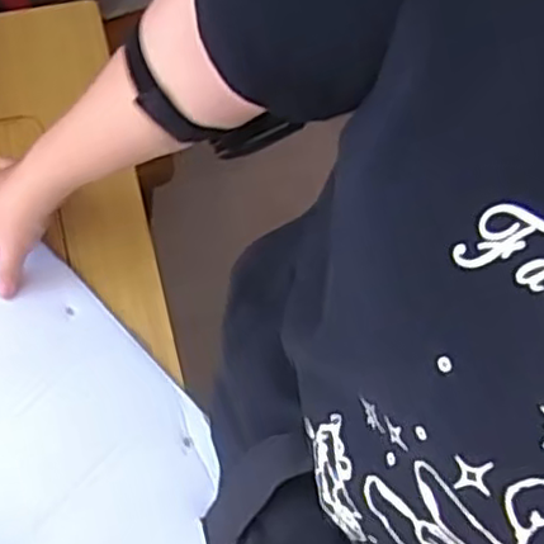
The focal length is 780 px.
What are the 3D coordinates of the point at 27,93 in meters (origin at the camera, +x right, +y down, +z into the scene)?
(-0.236, -0.173, 0.740)

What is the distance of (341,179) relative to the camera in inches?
12.01

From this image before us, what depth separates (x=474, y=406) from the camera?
0.750 feet

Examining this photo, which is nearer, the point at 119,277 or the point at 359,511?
the point at 359,511

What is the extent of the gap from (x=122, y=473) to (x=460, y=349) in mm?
450

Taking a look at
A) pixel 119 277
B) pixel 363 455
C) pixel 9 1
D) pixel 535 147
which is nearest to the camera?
pixel 535 147

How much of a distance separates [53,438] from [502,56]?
1.656 ft

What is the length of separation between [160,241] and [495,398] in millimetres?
538

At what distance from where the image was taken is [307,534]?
38.8 cm

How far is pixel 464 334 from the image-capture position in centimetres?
22.7

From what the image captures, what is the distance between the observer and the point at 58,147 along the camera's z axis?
1.694 ft

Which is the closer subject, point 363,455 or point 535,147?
point 535,147

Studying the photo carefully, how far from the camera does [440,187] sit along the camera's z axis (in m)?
0.232

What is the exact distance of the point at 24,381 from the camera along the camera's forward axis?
63.0cm

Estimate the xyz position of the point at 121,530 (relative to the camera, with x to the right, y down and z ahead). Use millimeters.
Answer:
(-119, 205, 599)

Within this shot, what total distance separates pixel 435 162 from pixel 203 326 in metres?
0.533

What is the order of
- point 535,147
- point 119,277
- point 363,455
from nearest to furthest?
point 535,147
point 363,455
point 119,277

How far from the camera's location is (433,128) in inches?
9.29

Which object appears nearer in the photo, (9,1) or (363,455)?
(363,455)

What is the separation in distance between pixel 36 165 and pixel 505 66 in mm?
394

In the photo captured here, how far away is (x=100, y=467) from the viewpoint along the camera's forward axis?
0.617 m

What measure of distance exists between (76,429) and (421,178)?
464 mm

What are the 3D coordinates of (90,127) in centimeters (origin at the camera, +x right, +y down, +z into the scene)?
(-11.8, -9.4, 50.1)
